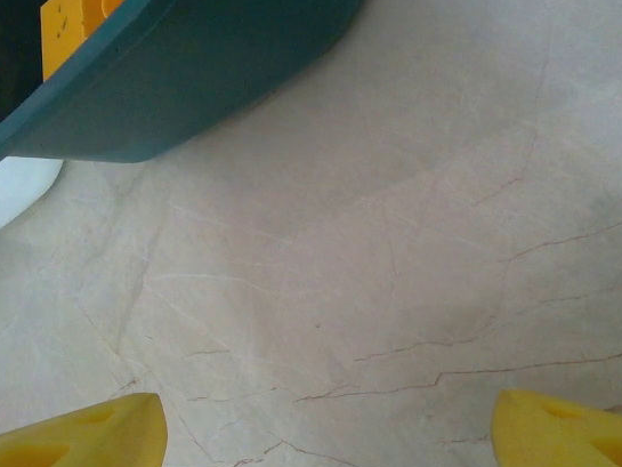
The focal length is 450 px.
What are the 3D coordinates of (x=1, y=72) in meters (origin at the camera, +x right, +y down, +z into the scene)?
(-0.116, -0.060, 0.171)

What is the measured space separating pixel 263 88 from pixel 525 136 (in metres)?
0.075

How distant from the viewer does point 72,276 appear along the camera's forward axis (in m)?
0.224

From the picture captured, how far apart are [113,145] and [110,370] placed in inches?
4.40

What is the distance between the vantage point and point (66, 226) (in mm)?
227

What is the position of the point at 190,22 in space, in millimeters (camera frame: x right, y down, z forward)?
(-26, -45, 97)

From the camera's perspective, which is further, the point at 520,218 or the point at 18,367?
the point at 18,367

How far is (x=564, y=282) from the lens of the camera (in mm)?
100

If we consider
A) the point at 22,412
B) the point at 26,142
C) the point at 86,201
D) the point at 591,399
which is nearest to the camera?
the point at 591,399

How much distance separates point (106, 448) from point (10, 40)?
0.175m

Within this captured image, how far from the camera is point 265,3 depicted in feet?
0.336

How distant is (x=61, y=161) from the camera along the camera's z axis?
0.216 meters

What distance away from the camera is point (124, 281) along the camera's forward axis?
198 mm

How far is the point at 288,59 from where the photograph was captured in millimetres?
127

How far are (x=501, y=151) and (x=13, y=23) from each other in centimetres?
18.9

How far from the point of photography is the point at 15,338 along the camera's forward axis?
0.262 m

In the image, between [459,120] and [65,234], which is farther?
[65,234]

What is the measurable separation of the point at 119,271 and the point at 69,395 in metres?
0.080

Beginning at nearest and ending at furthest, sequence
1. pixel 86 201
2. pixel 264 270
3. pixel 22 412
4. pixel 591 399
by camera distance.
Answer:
pixel 591 399, pixel 264 270, pixel 86 201, pixel 22 412

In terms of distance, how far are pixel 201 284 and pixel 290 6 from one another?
0.102 meters

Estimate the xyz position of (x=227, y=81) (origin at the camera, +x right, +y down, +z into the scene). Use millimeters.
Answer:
(-23, -42, 127)

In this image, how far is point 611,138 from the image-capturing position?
9.5cm

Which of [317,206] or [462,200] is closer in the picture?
[462,200]
